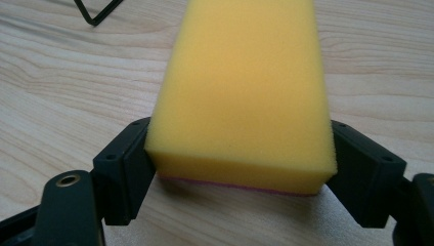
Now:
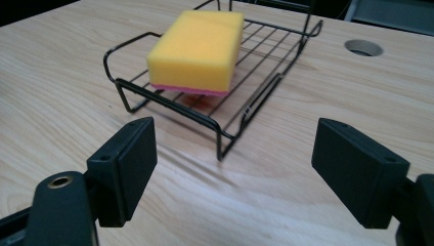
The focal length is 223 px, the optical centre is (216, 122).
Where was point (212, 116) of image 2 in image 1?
out of view
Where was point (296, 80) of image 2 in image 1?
out of view
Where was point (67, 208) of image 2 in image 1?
on the gripper
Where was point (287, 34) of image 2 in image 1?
out of view
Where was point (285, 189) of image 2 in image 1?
[162, 39]
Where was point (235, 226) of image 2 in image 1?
[103, 77]
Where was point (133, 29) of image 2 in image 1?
out of view
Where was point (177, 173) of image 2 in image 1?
[44, 44]
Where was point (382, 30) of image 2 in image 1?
out of view
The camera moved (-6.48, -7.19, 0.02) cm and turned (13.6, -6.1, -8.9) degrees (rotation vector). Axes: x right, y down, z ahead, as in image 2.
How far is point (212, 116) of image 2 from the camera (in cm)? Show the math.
In image 1: out of view, so can't triangulate
Estimated depth: about 22.0 cm
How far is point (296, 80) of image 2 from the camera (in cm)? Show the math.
In image 1: out of view, so can't triangulate
Estimated depth: about 25.9 cm
